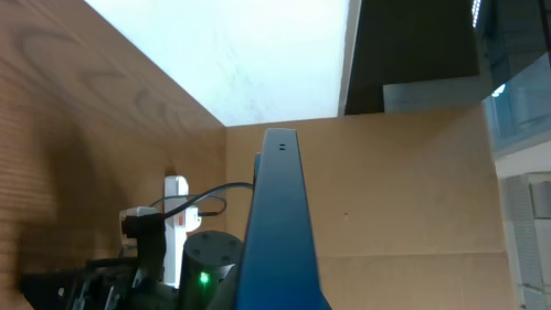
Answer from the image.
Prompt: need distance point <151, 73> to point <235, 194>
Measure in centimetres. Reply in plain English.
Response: Point <235, 194> lies at a distance from point <151, 73> of about 53.2 cm.

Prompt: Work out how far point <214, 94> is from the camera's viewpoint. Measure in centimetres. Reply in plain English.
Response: In camera coordinates, point <214, 94> has a depth of 87.4 cm.

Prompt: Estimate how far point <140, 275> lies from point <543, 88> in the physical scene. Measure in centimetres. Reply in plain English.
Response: The real-world distance between point <543, 88> and point <140, 275> is approximately 333.2 cm.

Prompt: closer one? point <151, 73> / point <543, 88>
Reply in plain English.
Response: Of point <151, 73> and point <543, 88>, the lower depth value goes to point <151, 73>.

